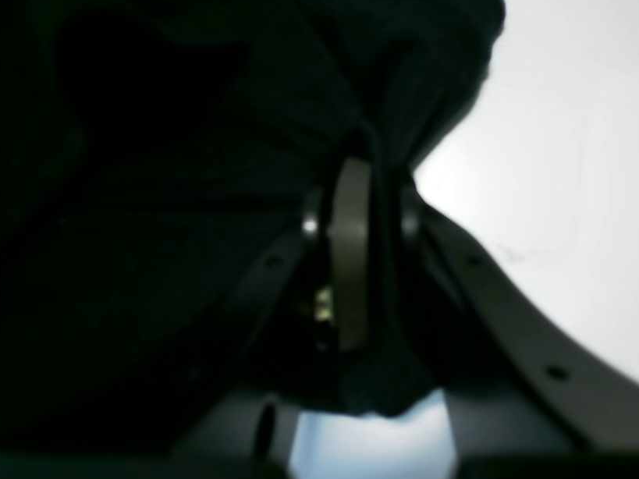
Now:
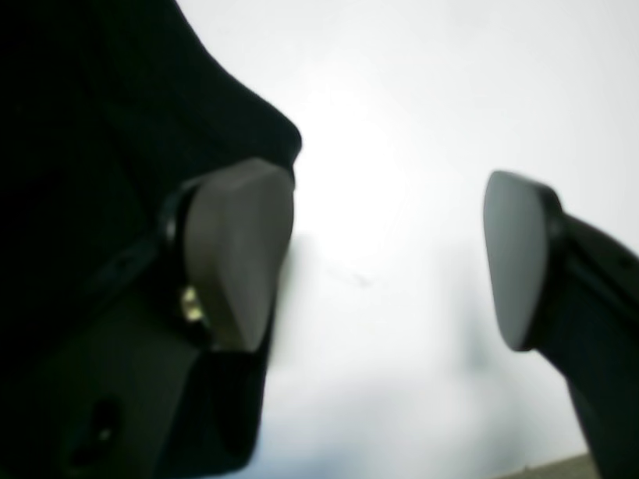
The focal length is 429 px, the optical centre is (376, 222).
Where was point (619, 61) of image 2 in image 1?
out of view
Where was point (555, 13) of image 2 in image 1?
out of view
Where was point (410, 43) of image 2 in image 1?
out of view
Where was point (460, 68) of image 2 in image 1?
out of view
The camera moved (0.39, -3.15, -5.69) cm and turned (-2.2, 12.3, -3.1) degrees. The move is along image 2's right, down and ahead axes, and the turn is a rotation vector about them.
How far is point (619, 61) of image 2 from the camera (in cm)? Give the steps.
In image 1: out of view, so can't triangulate
Depth by eye: about 21.7 cm
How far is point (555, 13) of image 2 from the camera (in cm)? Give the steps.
In image 1: out of view, so can't triangulate
Depth by eye: about 21.3 cm
